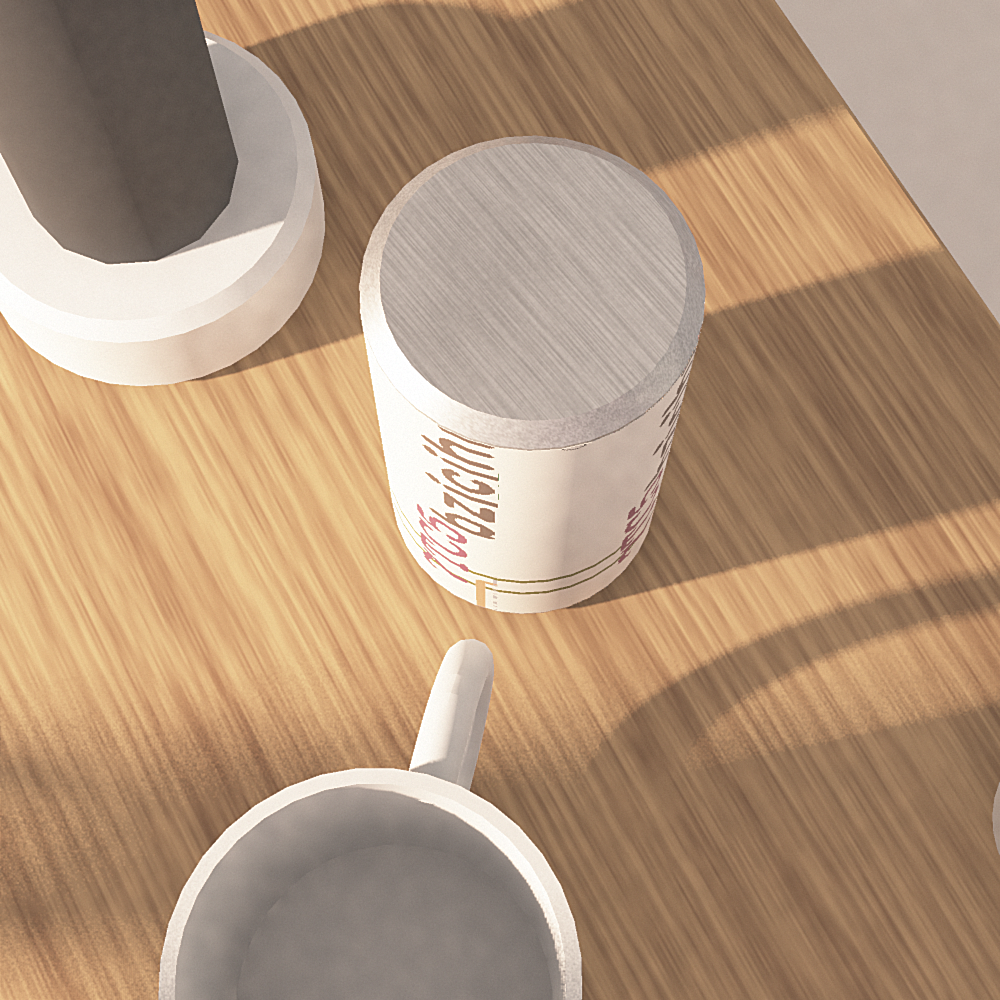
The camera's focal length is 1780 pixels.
Query: Range to the can at <529, 364>?
Result: 32.9 cm
Query: Can you tell how much farther the camera is from the mug at <380, 883> than from the surface at <648, 293>?
Result: 8.0 cm
Query: please estimate depth for the surface at <799, 549>
Result: 44.5 cm
Query: What's the depth of the surface at <726, 542> in this frame?
Result: 44.6 cm
